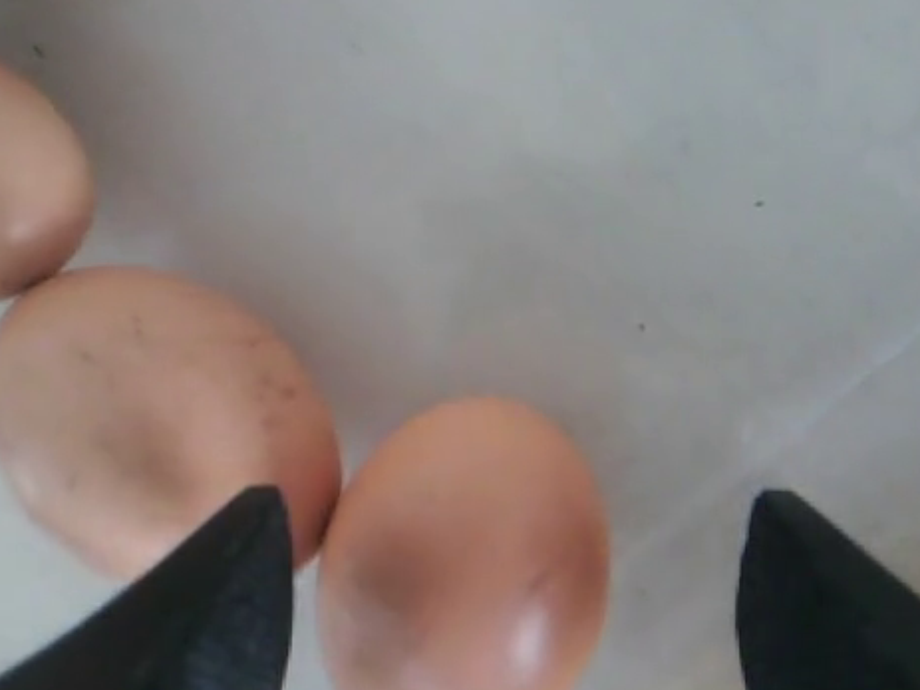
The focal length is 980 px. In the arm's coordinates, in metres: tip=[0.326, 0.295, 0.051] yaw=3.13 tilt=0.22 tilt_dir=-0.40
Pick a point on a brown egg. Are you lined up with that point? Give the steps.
Brown egg: pixel (465, 551)
Where the gripper would land: (540, 510)
Error right in the picture ≈ -0.009 m
Error up in the picture ≈ -0.004 m
Picture right, in the arm's axes = (cos(yaw), sin(yaw)) = (cos(3.13), sin(3.13)) = (-1.000, 0.012)
Picture up, in the arm's axes = (-sin(yaw), cos(yaw)) = (-0.012, -1.000)
Move = error right * picture right + error up * picture up = -0.009 * (-1.000, 0.012) + (-0.004) * (-0.012, -1.000) = (0.009, 0.004) m
Goal = tip + move = (0.326, 0.295) + (0.009, 0.004) = (0.335, 0.299) m
Distance to move = sqrt(0.009^2 + 0.004^2) = 0.010 m
Lined up (within 0.02 m)? 0.010 < 0.02, so yes
